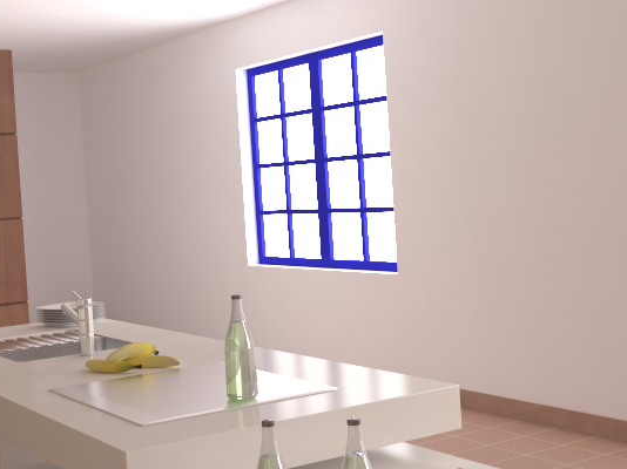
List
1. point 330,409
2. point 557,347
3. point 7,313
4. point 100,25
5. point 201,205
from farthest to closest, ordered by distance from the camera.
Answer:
point 201,205 > point 100,25 > point 557,347 > point 7,313 > point 330,409

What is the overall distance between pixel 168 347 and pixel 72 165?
708cm

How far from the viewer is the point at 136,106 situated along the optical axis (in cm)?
893

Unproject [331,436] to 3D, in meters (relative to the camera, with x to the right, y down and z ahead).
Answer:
(0.04, 0.42, 2.19)

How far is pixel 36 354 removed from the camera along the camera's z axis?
342 cm

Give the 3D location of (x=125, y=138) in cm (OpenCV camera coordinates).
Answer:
(-168, -85, 918)

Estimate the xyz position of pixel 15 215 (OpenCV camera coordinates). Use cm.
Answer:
(-141, -9, 485)

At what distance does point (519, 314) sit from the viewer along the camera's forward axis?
538 centimetres

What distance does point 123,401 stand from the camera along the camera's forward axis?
7.77ft

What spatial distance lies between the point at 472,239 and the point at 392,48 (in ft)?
4.07

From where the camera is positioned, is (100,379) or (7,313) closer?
(100,379)

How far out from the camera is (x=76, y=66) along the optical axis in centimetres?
945

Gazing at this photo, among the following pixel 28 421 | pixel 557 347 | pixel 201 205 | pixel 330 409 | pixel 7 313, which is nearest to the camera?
pixel 330 409

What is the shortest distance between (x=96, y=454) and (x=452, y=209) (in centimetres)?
391

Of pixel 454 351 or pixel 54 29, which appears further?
pixel 54 29

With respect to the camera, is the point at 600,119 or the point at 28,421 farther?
the point at 600,119

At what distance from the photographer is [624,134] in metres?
4.76

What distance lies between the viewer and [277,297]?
7280mm

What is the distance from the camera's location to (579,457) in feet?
15.3

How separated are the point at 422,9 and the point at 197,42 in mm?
2626

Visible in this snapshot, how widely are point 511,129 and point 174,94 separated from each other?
3732mm

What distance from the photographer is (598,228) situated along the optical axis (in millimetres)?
4925

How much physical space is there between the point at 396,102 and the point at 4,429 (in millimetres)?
3930
